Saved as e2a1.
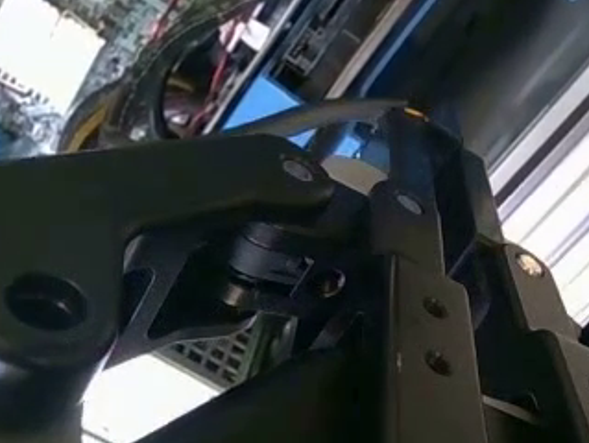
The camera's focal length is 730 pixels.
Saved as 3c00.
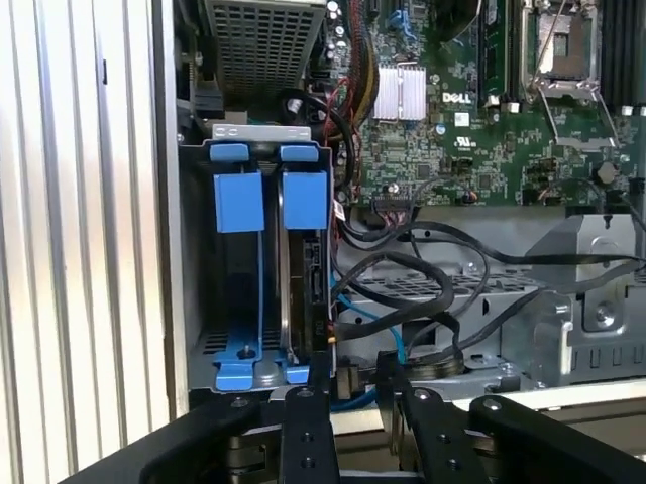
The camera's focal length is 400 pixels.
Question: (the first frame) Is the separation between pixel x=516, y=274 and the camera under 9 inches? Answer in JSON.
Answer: {"result": true}

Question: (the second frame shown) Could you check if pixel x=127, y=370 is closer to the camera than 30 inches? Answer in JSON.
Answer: {"result": true}

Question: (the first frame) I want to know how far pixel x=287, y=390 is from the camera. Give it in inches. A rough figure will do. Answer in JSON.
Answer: {"result_in": 3}

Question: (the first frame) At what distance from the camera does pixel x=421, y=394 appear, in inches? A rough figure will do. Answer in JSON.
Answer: {"result_in": 3}

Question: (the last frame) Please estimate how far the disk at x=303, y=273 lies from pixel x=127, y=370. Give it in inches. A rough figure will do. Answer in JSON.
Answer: {"result_in": 9}

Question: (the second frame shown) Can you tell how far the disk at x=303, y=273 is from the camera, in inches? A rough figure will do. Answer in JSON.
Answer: {"result_in": 8}

